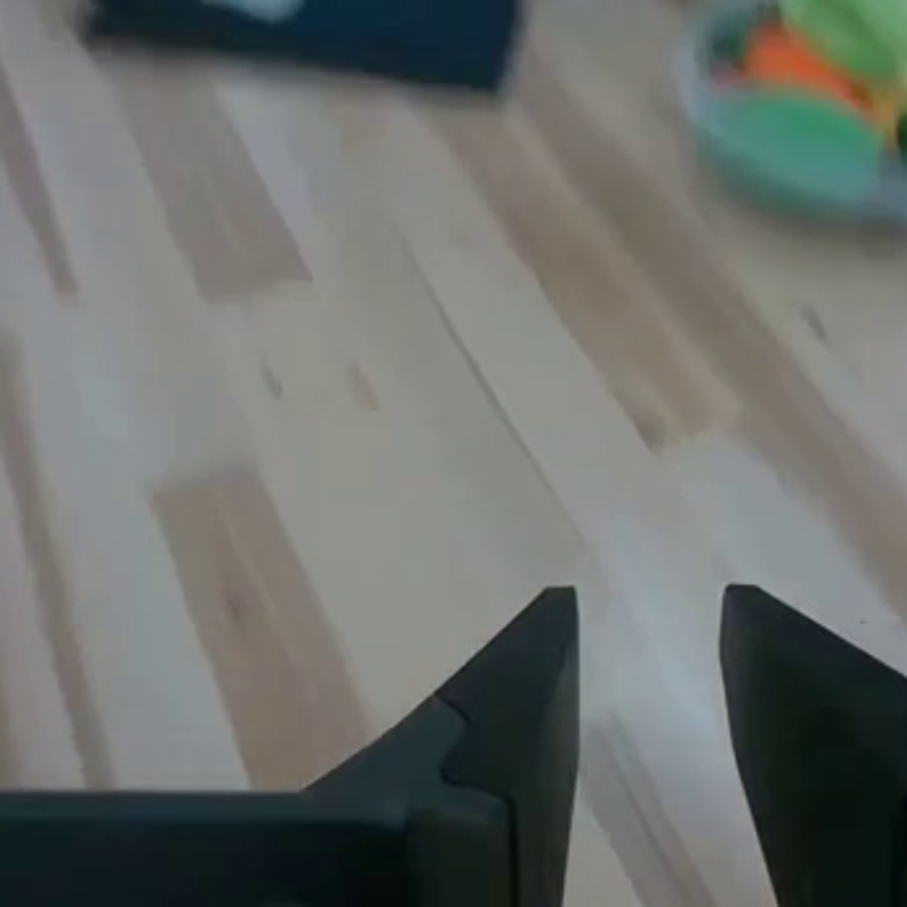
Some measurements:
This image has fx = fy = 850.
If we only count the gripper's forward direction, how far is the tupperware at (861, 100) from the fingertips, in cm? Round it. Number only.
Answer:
35
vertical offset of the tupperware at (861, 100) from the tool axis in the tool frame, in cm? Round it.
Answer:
up by 8
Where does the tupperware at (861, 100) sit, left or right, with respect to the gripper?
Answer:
right
